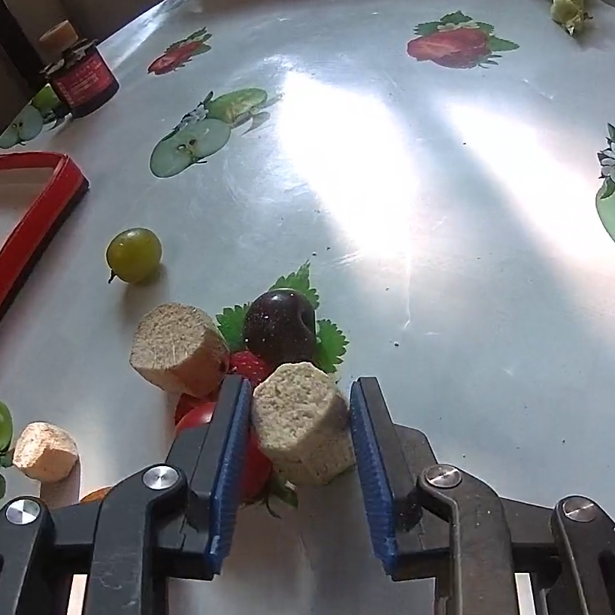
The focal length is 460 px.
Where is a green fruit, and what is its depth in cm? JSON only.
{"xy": [132, 256], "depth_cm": 21.0}
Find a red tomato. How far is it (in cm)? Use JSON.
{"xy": [253, 490], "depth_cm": 13.9}
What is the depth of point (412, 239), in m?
0.187
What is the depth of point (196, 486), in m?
0.078
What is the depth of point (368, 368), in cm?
15.9
